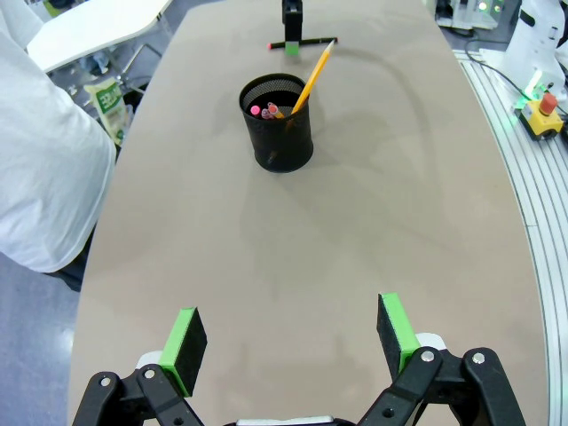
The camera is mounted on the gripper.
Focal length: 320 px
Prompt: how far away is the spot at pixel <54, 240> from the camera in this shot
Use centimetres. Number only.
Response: 50.7

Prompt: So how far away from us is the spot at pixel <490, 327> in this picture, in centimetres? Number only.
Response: 29.9

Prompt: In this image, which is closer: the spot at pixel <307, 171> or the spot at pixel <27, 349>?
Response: spot at pixel <307, 171>

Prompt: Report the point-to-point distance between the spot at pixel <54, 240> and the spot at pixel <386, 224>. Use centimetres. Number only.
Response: 58.1

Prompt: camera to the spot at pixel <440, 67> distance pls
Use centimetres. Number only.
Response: 49.1

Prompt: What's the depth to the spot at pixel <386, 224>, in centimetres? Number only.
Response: 37.3

